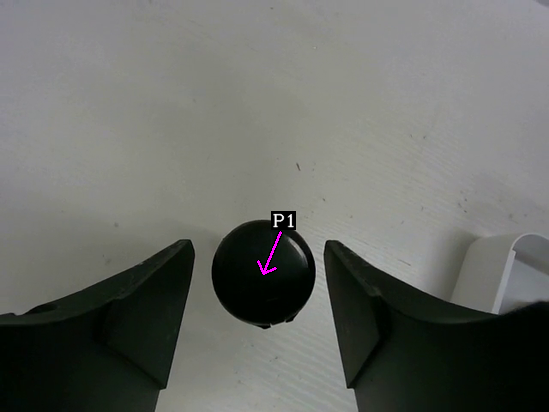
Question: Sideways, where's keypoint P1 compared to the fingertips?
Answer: right by 0.3 centimetres

